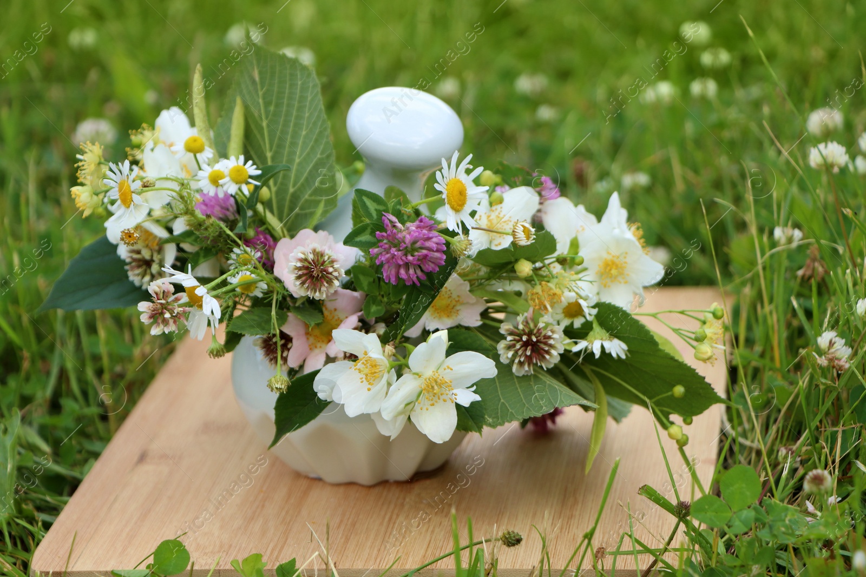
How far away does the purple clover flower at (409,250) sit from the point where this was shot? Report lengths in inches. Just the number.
17.8
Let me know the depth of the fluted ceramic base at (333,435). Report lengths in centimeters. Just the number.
51.0
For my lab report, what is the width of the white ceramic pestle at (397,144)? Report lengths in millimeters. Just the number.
42
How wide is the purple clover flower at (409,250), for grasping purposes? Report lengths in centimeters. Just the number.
2.8
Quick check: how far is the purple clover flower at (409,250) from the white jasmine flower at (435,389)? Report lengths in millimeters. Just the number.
54
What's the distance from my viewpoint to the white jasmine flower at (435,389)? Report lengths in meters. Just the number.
0.460
